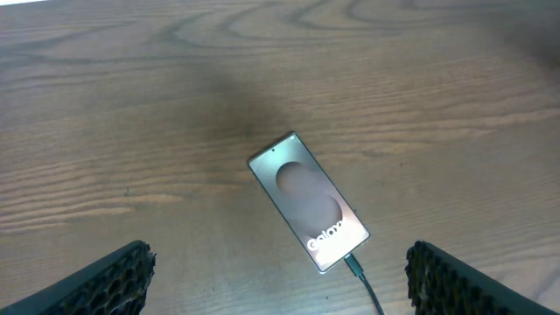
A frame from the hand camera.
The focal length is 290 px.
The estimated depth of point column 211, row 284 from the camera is 324 mm.
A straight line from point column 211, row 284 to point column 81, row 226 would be 170 mm long.
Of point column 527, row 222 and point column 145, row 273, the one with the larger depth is point column 527, row 222.
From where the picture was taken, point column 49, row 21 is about 422 mm away.
